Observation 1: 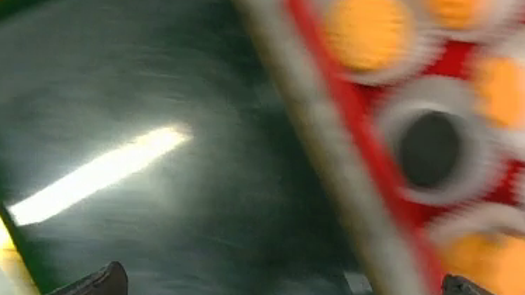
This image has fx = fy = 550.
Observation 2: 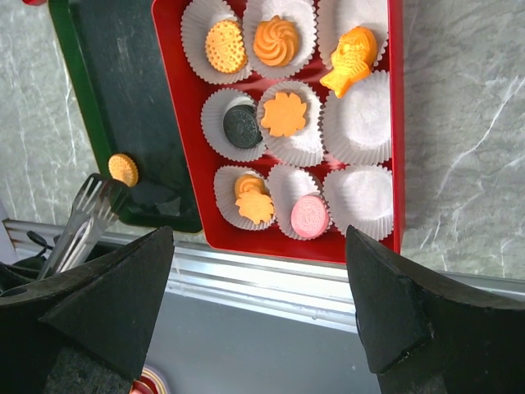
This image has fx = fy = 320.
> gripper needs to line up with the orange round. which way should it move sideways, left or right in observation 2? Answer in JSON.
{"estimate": "left"}
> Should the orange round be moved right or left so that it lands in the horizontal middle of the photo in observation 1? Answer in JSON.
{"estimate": "left"}
